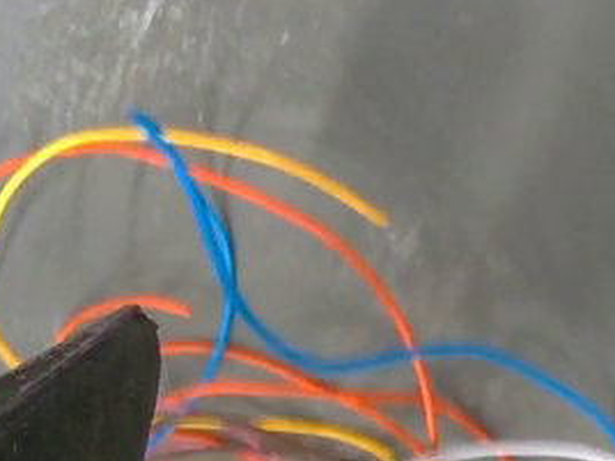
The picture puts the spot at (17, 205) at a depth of 0.230 metres.
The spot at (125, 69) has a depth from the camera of 0.208 metres.
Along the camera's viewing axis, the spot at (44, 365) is 0.117 metres out.
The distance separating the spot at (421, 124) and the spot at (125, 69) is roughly 0.069 metres.
